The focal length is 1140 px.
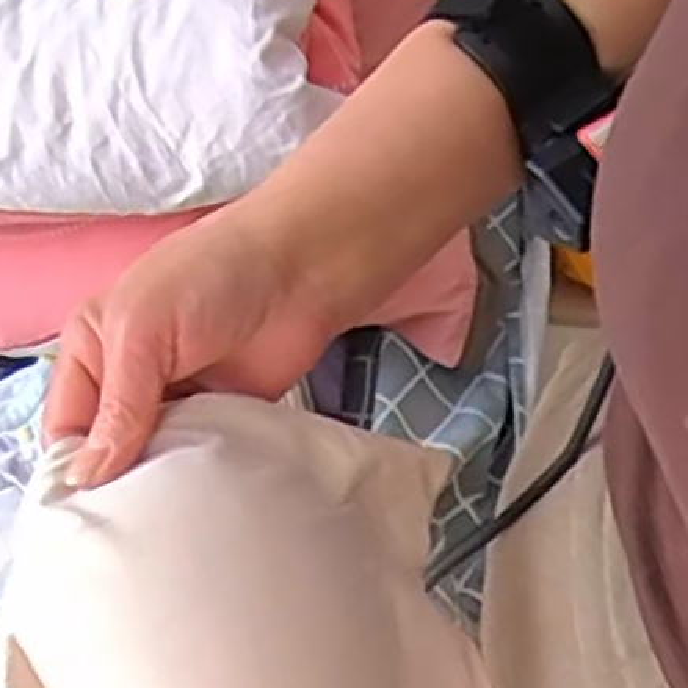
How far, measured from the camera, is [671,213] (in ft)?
0.75

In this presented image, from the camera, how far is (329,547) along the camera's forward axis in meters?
0.37

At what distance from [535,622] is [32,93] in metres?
0.44

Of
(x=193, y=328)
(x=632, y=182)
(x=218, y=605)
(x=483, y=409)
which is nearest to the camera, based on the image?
(x=632, y=182)

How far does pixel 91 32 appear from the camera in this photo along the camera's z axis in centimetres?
63.8

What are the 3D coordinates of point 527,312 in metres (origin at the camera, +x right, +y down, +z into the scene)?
(0.143, -0.025, 0.918)

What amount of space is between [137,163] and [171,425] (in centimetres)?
32.2

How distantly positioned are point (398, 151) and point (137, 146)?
11.98 inches

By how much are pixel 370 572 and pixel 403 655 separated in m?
0.03

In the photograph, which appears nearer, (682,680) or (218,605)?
(682,680)

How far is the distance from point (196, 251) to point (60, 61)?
0.33 m

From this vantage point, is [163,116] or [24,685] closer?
[24,685]

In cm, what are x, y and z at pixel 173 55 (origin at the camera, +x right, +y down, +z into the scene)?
(-9.6, -16.3, 63.1)

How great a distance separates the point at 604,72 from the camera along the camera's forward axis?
400mm

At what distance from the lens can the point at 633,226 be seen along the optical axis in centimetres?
23.8

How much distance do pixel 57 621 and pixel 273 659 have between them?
0.06 metres

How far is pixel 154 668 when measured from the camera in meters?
0.32

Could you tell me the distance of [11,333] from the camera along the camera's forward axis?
0.78 meters

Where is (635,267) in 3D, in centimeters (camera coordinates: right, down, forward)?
(5.8, -1.6, 23.5)

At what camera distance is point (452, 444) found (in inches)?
32.36

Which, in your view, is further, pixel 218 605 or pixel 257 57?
pixel 257 57

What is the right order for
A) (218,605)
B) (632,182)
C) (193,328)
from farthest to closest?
(193,328), (218,605), (632,182)

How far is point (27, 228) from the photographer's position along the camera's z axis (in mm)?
741
